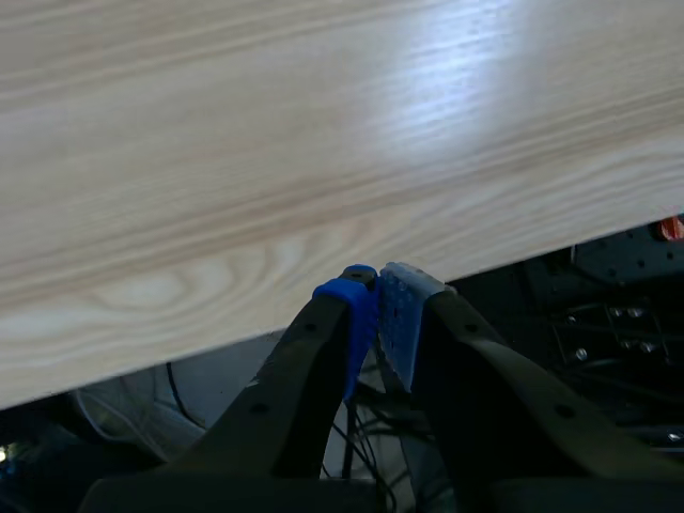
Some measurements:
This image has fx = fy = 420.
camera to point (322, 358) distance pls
Around 8.3 cm.
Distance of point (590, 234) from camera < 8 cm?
No
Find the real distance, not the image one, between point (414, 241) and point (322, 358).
Roughly 10.2 cm in a straight line.
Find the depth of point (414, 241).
About 17.5 cm from the camera.
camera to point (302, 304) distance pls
I'd estimate 17.1 cm.
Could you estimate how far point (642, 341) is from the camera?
That's 35.3 cm.
